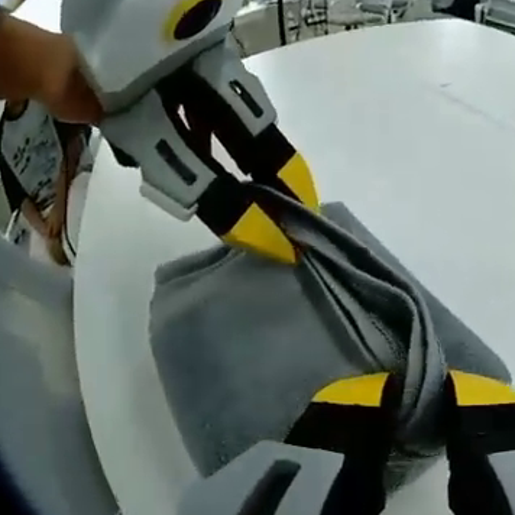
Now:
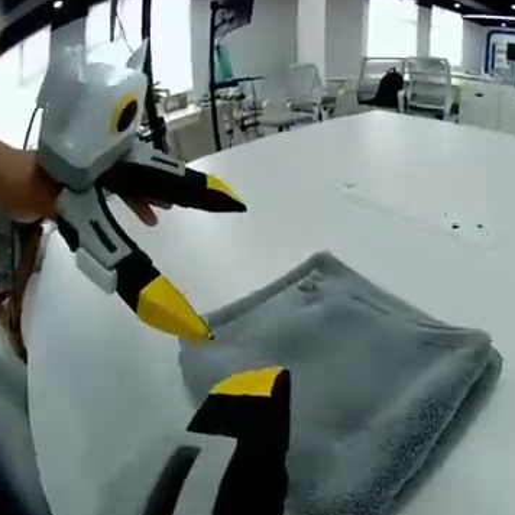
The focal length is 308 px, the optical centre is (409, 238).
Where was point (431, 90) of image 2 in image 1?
[510, 9]
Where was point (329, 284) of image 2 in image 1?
moved
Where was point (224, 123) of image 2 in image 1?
[289, 20]
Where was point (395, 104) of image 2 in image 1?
[471, 16]
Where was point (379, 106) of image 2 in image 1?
[455, 15]
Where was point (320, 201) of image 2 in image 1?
[414, 97]
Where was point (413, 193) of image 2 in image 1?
[506, 104]
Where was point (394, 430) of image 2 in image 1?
moved
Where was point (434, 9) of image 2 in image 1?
out of view
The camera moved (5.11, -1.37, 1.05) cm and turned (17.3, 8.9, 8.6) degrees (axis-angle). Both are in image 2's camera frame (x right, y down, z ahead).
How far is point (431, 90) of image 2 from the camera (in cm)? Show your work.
Same point in image 1: (510, 9)
Lens distortion: too large to triangulate
Depth by eye ≈ 262.7 cm
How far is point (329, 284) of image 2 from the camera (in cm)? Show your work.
Same point in image 1: it moved, so can't triangulate
Depth by eye ≈ 25.6 cm
